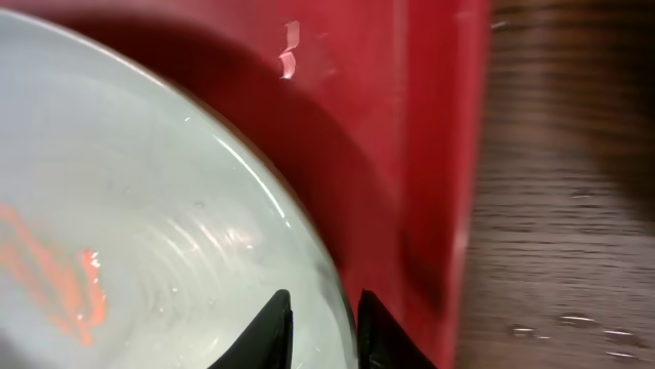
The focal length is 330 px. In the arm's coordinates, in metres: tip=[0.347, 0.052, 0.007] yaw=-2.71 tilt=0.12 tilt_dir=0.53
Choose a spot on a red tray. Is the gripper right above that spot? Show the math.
Red tray: pixel (360, 124)
Where the gripper would land: (328, 276)
Gap right in the picture ~ 0.007 m
Gap up in the picture ~ 0.047 m
Picture right, in the arm's axes = (cos(yaw), sin(yaw)) = (cos(-2.71), sin(-2.71)) = (-0.908, -0.418)
Picture up, in the arm's axes = (-sin(yaw), cos(yaw)) = (0.418, -0.908)
Move = gap right * picture right + gap up * picture up = 0.007 * (-0.908, -0.418) + 0.047 * (0.418, -0.908) = (0.013, -0.046) m
Goal = tip + move = (0.347, 0.052) + (0.013, -0.046) = (0.360, 0.006) m
Distance to move = sqrt(0.013**2 + (-0.046)**2) = 0.048 m
Lined up (within 0.02 m)? 0.048 >= 0.02, so no
